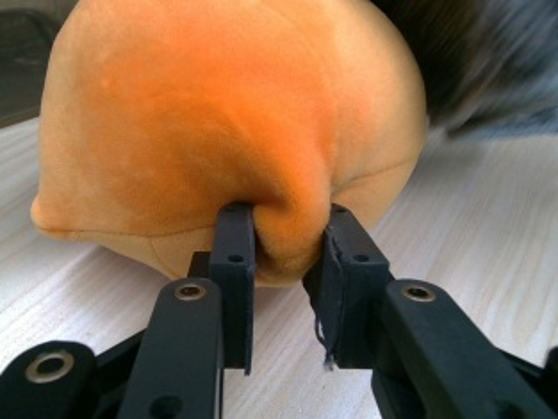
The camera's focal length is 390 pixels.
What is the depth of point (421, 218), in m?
0.203
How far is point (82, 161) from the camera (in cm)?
10.7
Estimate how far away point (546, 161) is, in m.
0.250
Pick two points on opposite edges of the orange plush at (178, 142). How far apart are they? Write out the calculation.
Actual size: about 12.3 cm
Edge pixels: (41, 142), (421, 142)
Size in pixels = 421 - 41 = 380 px
